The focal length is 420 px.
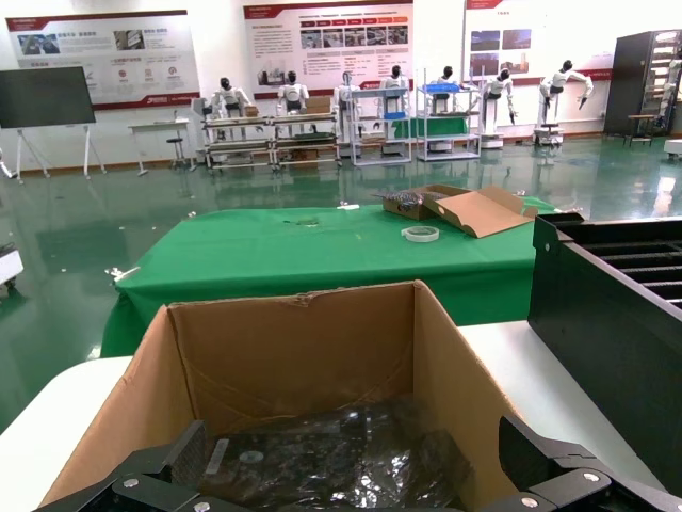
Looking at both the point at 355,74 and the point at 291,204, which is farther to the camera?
the point at 355,74

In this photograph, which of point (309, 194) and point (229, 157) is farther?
point (229, 157)

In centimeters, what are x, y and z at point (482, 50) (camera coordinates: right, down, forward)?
(231.4, -326.8, 666.7)

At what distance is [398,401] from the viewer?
429 mm

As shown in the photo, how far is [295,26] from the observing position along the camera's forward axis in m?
6.669

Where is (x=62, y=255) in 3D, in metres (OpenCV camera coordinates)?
(-2.171, 0.009, 3.261)

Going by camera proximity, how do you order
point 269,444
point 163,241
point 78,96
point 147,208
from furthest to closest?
point 78,96
point 147,208
point 163,241
point 269,444

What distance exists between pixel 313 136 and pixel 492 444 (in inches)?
253.78

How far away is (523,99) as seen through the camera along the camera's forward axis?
6.828m

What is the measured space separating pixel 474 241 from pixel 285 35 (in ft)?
22.210

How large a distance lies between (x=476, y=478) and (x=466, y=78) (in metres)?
7.458

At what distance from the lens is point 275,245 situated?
107.1 cm

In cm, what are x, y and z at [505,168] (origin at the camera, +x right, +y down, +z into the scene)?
(224.3, -115.4, 558.0)

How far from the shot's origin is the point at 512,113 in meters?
6.787

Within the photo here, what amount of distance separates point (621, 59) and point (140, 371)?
320.94 inches

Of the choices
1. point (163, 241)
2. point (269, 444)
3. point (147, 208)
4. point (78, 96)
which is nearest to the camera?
point (269, 444)

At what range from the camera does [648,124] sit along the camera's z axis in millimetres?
6174

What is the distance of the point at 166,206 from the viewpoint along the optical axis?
455.7 cm

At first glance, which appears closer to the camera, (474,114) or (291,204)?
(291,204)

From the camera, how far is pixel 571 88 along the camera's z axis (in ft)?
22.087

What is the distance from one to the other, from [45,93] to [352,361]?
24.419ft

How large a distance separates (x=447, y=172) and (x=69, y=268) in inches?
177.52

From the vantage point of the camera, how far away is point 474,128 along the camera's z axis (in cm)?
677.6
